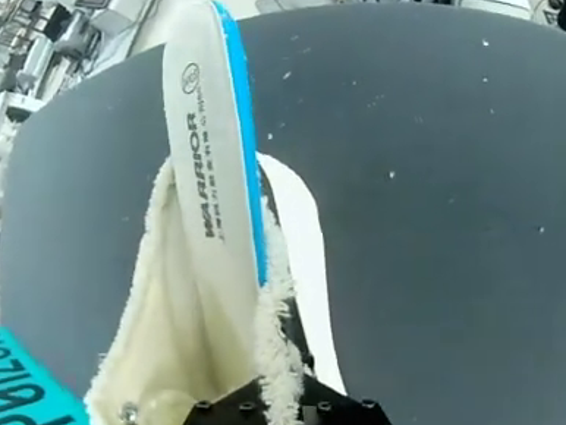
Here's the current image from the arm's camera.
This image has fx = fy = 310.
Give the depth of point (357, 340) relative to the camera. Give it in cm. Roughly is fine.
14

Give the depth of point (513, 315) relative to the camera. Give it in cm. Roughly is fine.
12

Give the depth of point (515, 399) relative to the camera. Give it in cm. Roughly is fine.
10

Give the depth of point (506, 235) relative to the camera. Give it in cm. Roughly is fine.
12

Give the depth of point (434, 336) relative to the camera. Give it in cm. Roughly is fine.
13

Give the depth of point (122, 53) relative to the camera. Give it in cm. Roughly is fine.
139

